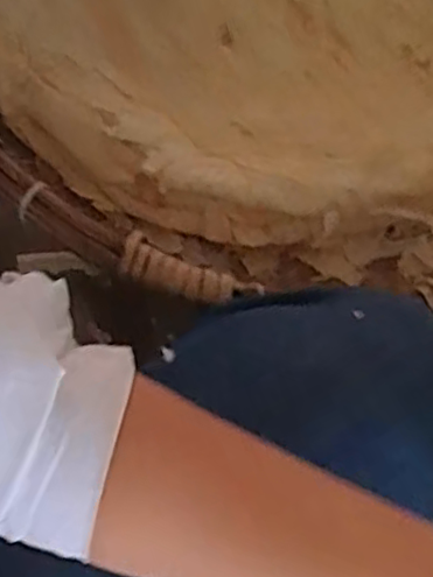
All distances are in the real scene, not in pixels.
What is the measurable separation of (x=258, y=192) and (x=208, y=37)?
164mm

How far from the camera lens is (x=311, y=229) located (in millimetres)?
591

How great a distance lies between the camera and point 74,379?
266 millimetres

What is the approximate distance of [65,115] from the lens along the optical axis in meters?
0.574

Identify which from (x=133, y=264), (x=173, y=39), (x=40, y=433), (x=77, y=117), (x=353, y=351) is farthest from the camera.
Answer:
(x=173, y=39)

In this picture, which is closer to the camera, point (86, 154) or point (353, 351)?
point (353, 351)

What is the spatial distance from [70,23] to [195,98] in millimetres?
133

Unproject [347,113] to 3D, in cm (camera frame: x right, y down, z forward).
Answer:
(10.5, -14.2, 60.2)

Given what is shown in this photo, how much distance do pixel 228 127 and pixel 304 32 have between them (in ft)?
0.407

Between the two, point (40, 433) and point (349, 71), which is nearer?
point (40, 433)

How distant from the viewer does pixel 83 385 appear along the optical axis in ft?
0.872

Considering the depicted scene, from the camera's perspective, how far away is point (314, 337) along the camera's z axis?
38.2cm

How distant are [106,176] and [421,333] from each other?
0.998ft

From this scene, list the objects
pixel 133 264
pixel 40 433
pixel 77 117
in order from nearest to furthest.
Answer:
pixel 40 433
pixel 133 264
pixel 77 117

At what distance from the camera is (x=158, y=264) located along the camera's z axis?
18.00 inches

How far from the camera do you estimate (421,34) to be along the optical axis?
0.630m

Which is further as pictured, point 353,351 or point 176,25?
point 176,25

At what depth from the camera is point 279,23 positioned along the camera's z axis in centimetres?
64.6

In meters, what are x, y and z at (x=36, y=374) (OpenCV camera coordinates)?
(-0.062, 0.030, 0.257)

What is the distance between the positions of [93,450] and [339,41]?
0.494 metres

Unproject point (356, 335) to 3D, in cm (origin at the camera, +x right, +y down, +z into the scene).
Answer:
(6.7, 2.2, 37.3)

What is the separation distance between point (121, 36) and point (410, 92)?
0.245 meters

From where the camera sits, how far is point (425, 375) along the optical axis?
0.355m
